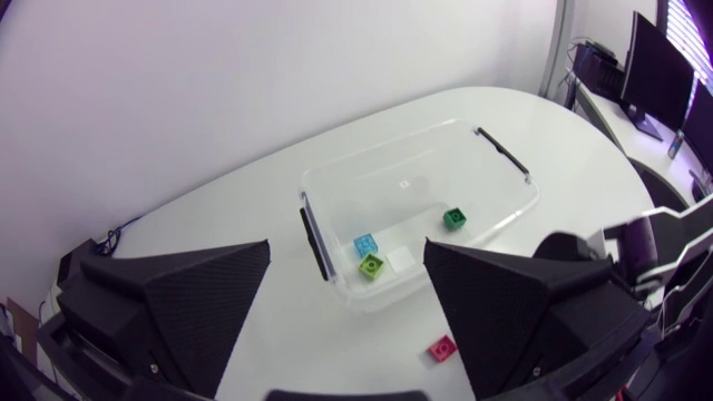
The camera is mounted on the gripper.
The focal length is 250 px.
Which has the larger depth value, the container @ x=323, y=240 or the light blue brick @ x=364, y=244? light blue brick
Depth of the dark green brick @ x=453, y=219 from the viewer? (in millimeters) 424
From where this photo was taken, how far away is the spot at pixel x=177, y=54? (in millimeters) 379
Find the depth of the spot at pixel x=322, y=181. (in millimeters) 339
